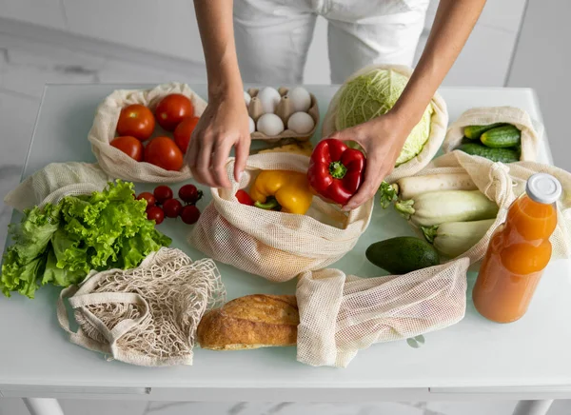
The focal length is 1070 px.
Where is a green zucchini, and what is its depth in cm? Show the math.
Pixel: (447, 207)
Opposite edges: (396, 209), (497, 205)
Size in pixels = √((497 - 396)² + (209 - 205)²) = 101 px
Physical size ≈ 15.0 cm
Distance = focal length × physical size / size in pixels = 1070 × 15.0 / 101 = 158.9 cm
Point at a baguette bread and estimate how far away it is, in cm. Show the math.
Pixel: (250, 324)
Opposite edges: (197, 333), (299, 315)
Size in pixels = √((299 - 197)² + (333 - 315)²) = 104 px
Physical size ≈ 14.3 cm
Distance = focal length × physical size / size in pixels = 1070 × 14.3 / 104 = 147.1 cm
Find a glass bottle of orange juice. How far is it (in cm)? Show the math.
Pixel: (518, 253)
Opposite edges: (491, 318), (550, 175)
Size in pixels = √((550 - 491)² + (318 - 175)²) = 155 px
Physical size ≈ 20.5 cm
Distance = focal length × physical size / size in pixels = 1070 × 20.5 / 155 = 141.5 cm
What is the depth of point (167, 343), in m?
1.494
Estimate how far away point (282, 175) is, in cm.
160.1
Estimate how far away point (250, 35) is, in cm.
190.3
